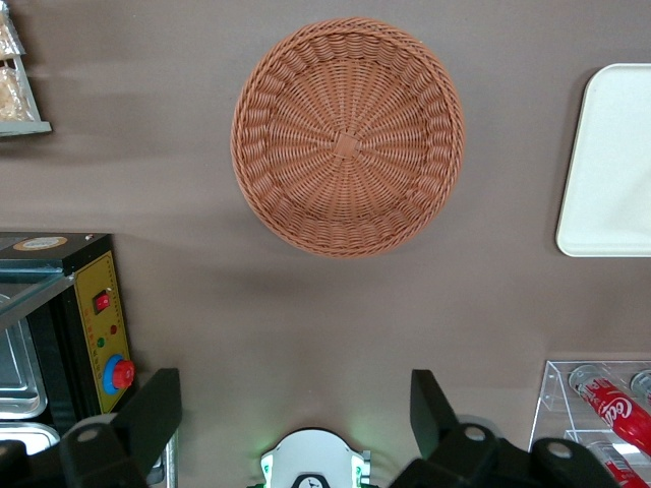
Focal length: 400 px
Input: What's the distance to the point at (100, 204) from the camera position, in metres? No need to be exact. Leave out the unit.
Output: 0.58
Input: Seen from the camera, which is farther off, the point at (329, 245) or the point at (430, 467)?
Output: point at (329, 245)
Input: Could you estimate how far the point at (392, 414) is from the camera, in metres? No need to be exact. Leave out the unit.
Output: 0.70
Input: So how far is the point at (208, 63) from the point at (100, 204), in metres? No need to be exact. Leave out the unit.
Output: 0.26
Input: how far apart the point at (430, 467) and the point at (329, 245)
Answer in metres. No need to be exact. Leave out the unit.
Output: 0.47
